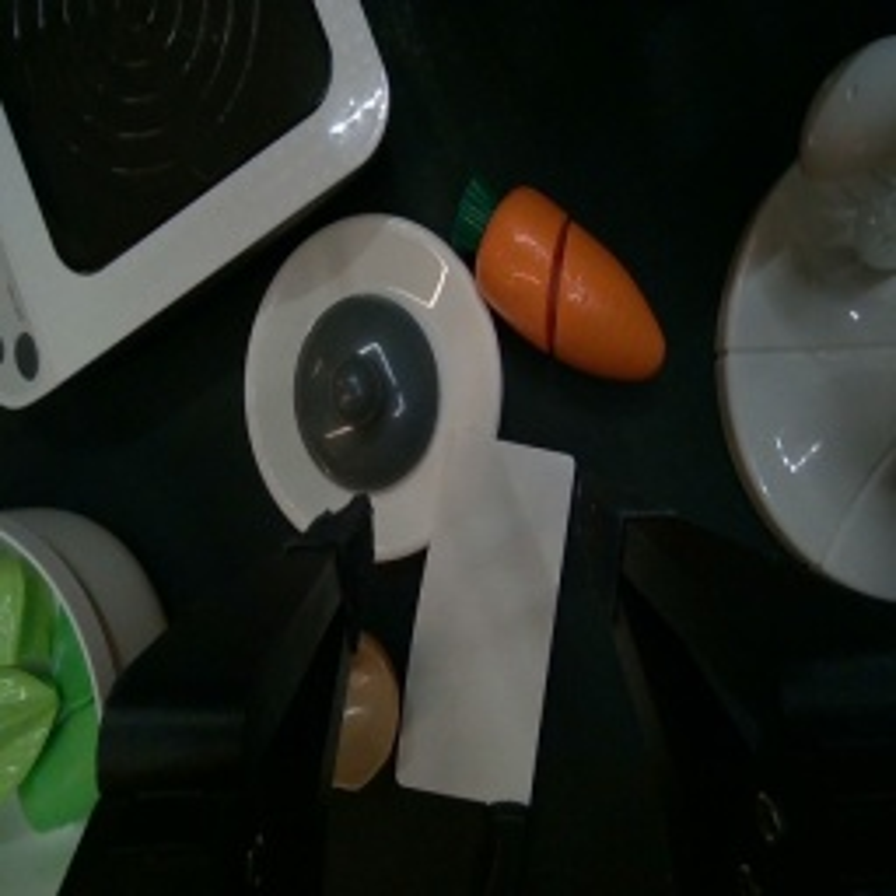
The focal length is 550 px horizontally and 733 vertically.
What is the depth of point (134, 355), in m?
0.238
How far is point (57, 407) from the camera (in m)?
0.241
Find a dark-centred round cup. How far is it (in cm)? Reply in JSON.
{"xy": [369, 369], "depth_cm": 20.6}
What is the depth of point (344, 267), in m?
0.220
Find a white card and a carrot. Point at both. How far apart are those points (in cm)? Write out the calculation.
White card: at (488, 635), depth ~ 21.4 cm
Carrot: at (572, 285), depth ~ 19.4 cm
Offset in the image plane ~ 10.2 cm
Depth offset = 21.4 - 19.4 = 2.0 cm
Total distance = sqrt(offset in the image plane**2 + depth offset**2) = sqrt(10.2**2 + 2.0**2) = 10.4 cm
